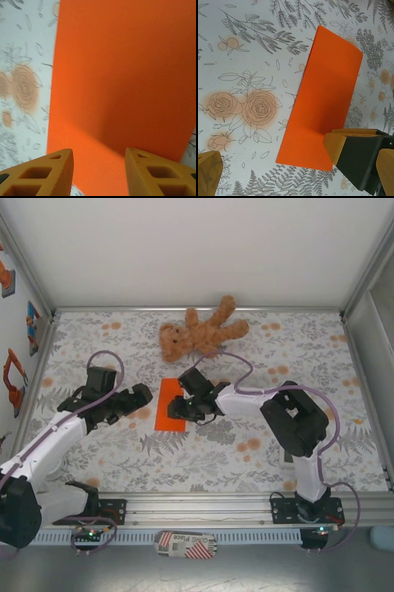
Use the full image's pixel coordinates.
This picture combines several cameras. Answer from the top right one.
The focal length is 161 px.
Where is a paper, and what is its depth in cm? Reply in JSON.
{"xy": [330, 90], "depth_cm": 24.1}
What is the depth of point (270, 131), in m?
0.197
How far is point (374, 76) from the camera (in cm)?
29.5
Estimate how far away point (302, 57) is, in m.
0.216
